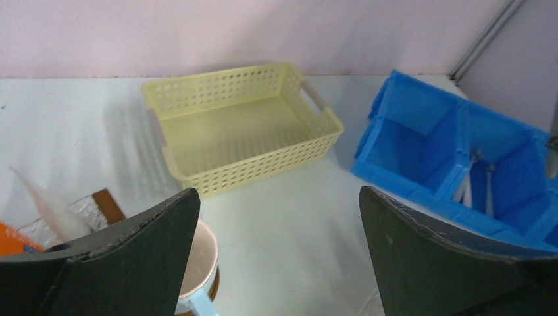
left or right from the gripper to the yellow perforated basket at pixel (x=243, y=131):
Left.
fingers to the yellow perforated basket forward along the tool axis:
32 cm.
